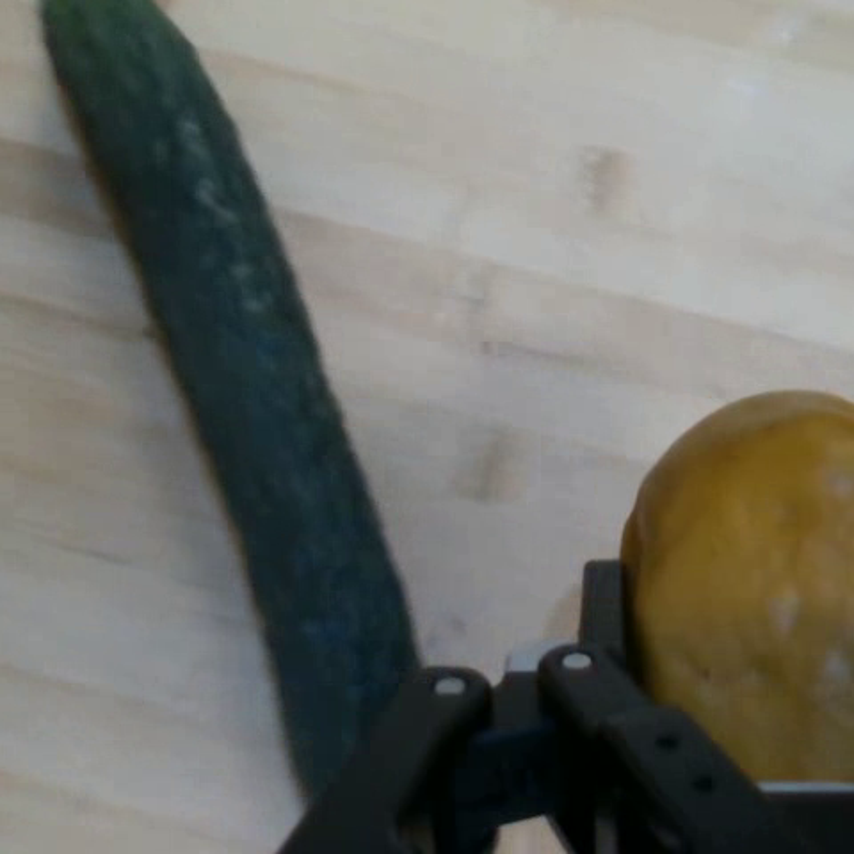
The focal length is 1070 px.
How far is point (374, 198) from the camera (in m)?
0.32
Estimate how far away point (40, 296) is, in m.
0.31
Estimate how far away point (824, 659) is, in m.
0.15
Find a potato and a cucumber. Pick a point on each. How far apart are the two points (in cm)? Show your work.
Potato: pixel (797, 580), depth ≈ 15.1 cm
Cucumber: pixel (230, 376), depth ≈ 26.8 cm
Offset across the image ≈ 12.1 cm
Depth offset = 26.8 - 15.1 = 11.7 cm
Distance = sqrt(offset across the image^2 + depth offset^2) = sqrt(12.1^2 + 11.7^2) = 16.8 cm
